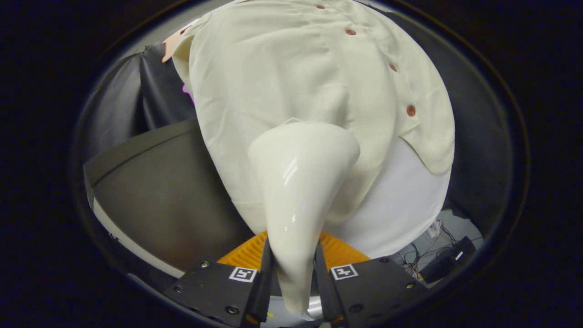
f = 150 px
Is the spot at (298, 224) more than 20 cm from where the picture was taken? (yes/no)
No.

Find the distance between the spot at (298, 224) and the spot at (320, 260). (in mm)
Approximately 35 mm.

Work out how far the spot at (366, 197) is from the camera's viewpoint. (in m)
Approximately 0.191 m.

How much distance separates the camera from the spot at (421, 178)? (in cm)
Approximately 18.5 cm.

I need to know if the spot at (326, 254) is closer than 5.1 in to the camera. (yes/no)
Yes.

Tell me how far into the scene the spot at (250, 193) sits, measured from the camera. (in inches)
Approximately 7.2 in.

